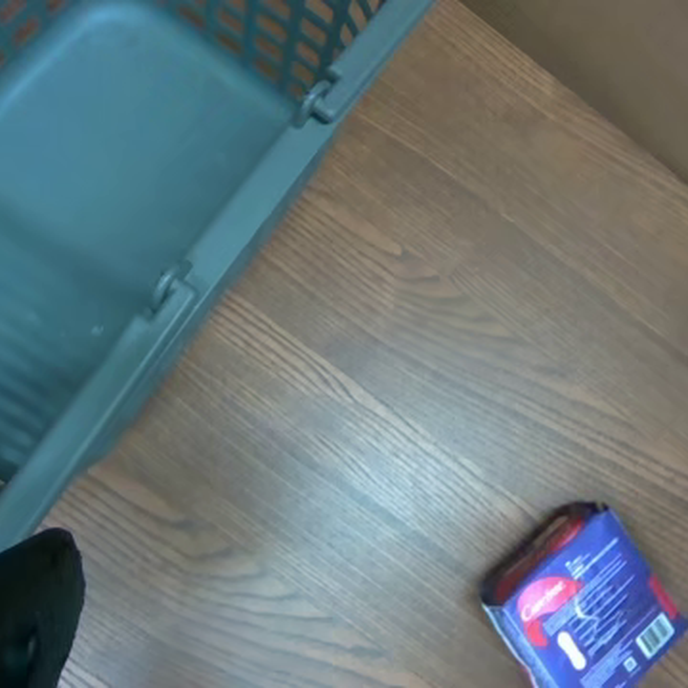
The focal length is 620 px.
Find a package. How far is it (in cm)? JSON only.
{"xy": [581, 612], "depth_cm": 47.3}
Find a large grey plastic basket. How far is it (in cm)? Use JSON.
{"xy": [52, 155], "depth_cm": 48.6}
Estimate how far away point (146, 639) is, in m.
0.448
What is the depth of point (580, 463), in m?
0.556
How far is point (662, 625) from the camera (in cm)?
48.4
